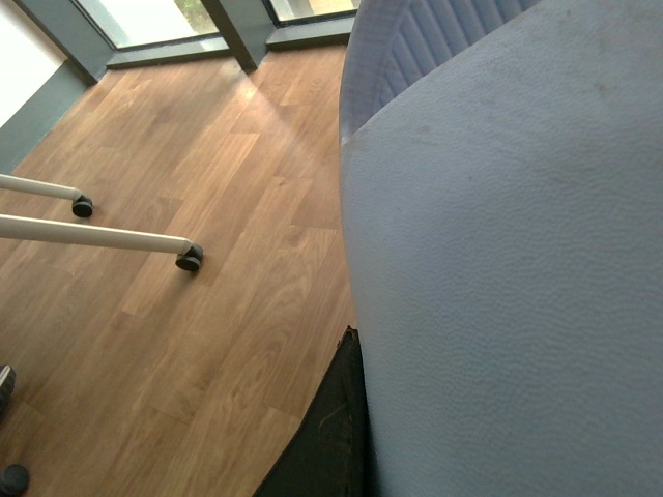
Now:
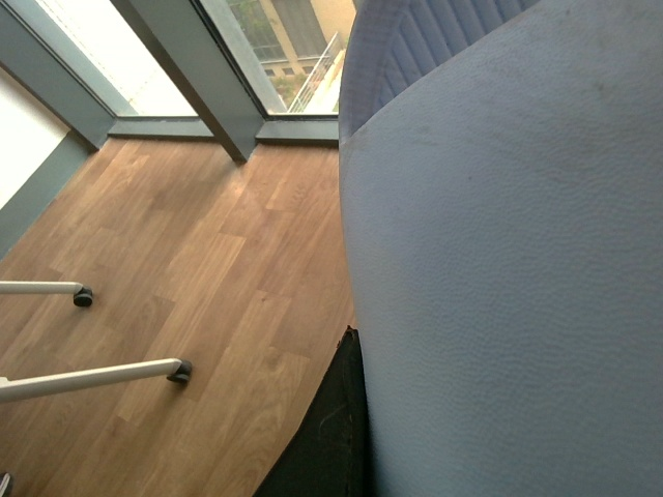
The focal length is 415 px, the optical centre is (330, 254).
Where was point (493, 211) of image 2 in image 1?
moved
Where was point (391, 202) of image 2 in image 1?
moved
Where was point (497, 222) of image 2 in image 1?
moved
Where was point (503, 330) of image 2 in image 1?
moved
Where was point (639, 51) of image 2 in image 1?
moved
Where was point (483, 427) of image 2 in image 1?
moved
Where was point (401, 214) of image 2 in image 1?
moved
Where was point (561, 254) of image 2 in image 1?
moved
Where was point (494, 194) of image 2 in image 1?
moved
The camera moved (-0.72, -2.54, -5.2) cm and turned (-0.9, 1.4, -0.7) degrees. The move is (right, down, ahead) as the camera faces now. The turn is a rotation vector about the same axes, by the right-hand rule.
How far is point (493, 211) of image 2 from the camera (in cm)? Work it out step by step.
In image 1: it moved, so can't triangulate
Depth by eye ≈ 6.2 cm
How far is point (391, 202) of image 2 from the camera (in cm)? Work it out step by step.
In image 1: it moved, so can't triangulate
Depth by eye ≈ 7.1 cm
